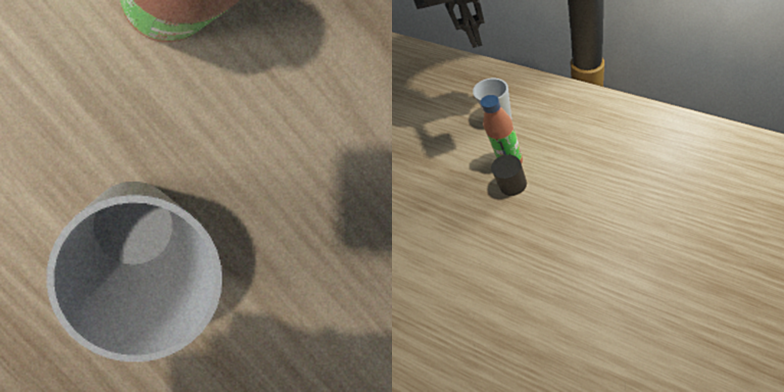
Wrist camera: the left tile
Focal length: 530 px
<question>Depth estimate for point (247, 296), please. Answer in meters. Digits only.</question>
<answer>0.314</answer>
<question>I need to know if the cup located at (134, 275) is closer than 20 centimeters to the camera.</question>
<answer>no</answer>
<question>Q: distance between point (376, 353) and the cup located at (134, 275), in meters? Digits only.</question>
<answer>0.152</answer>
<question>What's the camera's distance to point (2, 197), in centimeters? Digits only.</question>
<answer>28.4</answer>
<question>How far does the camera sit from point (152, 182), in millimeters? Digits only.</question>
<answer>293</answer>
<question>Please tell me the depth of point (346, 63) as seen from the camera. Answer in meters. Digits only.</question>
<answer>0.292</answer>
